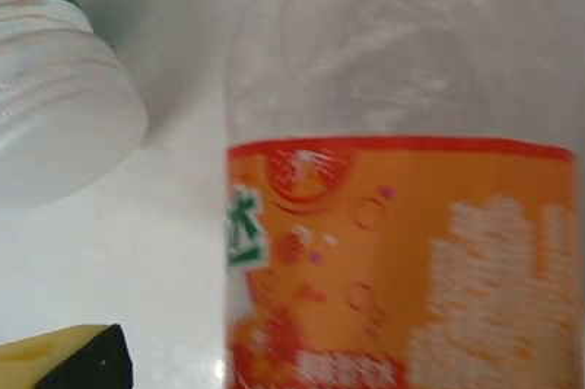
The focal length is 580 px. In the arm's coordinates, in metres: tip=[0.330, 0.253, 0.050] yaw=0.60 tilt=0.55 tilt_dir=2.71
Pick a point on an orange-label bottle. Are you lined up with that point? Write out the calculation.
Orange-label bottle: at (404, 270)
Going straight down, the gripper lands at: (378, 354)
Gap right in the picture ~ 0.009 m
Gap up in the picture ~ 0.018 m
Picture right, in the arm's axes = (cos(yaw), sin(yaw)) = (cos(0.60), sin(0.60)) = (0.825, 0.565)
Picture up, in the arm's axes = (-sin(yaw), cos(yaw)) = (-0.565, 0.825)
Move = gap right * picture right + gap up * picture up = 0.009 * (0.825, 0.565) + 0.018 * (-0.565, 0.825) = (-0.003, 0.020) m
New position = tip + move = (0.330, 0.253) + (-0.003, 0.020) = (0.327, 0.273) m
Distance to move = sqrt((-0.003)**2 + 0.020**2) = 0.02022 m
Lined up (within 0.02 m)? 0.02022 >= 0.02, so no
